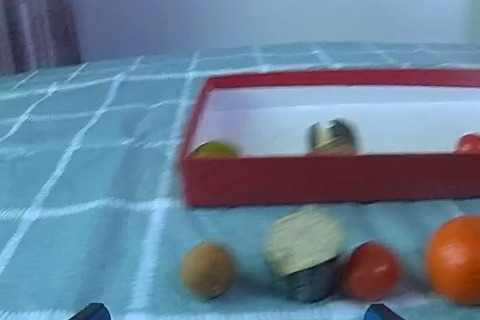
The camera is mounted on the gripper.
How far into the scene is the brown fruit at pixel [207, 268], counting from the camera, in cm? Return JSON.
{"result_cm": 21}

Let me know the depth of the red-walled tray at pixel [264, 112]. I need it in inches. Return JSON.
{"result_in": 17}

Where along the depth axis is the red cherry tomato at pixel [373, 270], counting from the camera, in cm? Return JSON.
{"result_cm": 20}

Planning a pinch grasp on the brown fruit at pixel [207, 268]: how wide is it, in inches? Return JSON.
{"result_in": 1}

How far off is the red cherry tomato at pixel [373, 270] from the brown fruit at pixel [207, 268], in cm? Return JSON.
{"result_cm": 7}

